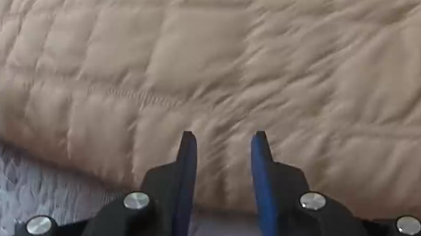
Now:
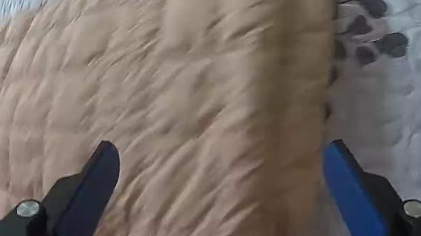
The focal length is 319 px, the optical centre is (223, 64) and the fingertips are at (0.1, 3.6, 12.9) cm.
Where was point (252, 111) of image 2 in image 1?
out of view
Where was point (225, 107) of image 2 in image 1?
[420, 3]
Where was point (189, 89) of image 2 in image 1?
out of view
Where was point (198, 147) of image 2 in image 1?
[399, 33]
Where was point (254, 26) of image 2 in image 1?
out of view
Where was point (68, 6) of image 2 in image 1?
out of view
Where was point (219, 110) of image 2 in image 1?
[414, 5]
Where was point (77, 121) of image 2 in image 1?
out of view
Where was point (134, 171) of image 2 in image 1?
[321, 49]
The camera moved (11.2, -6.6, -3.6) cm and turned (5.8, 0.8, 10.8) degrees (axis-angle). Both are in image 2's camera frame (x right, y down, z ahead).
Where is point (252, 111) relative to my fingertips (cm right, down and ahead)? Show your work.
Match in image 1: out of view, so can't triangulate
Estimated depth ≈ 19.1 cm
Right of the camera = (x - centre x) × depth / focal length = (252 - 223) × 19.1 / 319 = 1.7 cm
Down from the camera = (y - centre y) × depth / focal length = (111 - 64) × 19.1 / 319 = 2.8 cm
From the fingertips = (right, down, depth) - fingertips = (1.7, 2.8, 19.1) - (0.1, 3.6, 12.9) = (1.6, -0.8, 6.2) cm
Is that point where the fingertips would close? no
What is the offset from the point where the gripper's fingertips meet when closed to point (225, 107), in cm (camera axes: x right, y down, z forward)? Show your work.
Match in image 1: (420, 3)
Lens distortion: too large to triangulate
Estimated depth ≈ 19.4 cm
Right of the camera = (x - centre x) × depth / focal length = (225 - 223) × 19.4 / 319 = 0.1 cm
Down from the camera = (y - centre y) × depth / focal length = (107 - 64) × 19.4 / 319 = 2.6 cm
From the fingertips = (right, down, depth) - fingertips = (0.1, 2.6, 19.4) - (0.1, 3.6, 12.9) = (0.0, -1.0, 6.5) cm
Is that point where the fingertips would close? no
